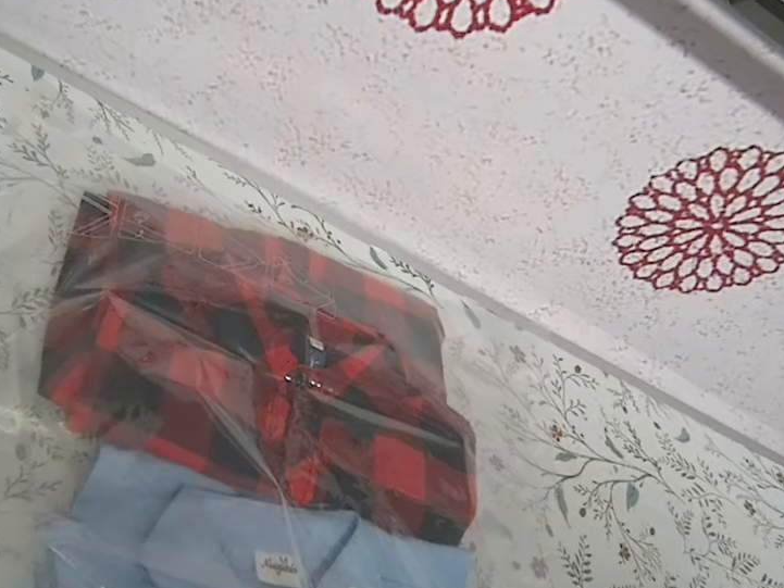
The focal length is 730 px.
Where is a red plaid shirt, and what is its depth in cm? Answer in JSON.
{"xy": [238, 357], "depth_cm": 49.9}
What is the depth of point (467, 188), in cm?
65.4
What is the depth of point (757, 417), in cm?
82.2
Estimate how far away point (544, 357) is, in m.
0.681
